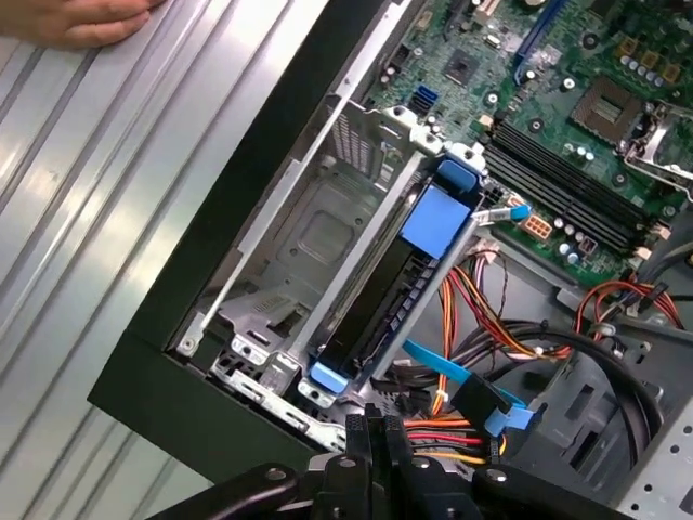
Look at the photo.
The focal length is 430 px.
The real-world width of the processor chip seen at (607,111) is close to 4 cm.
